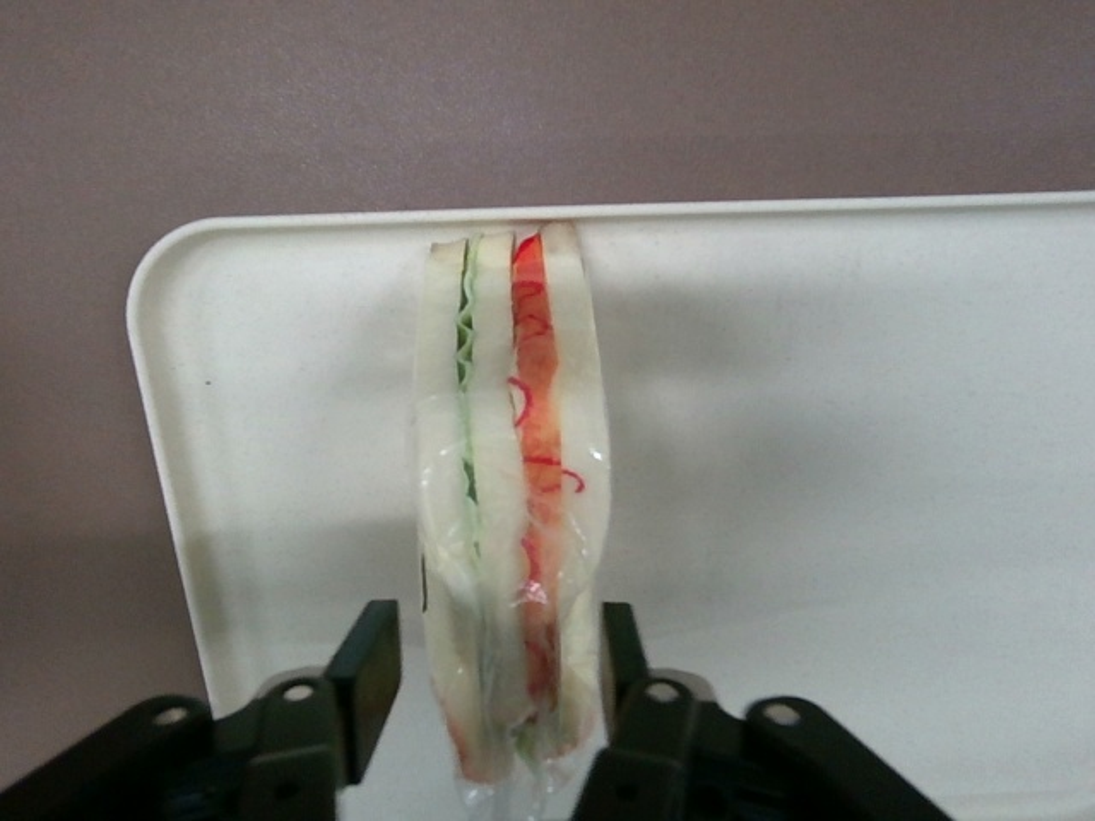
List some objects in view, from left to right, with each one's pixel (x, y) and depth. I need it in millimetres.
1. wrapped sandwich: [512, 443], 159 mm
2. white tray: [854, 442], 235 mm

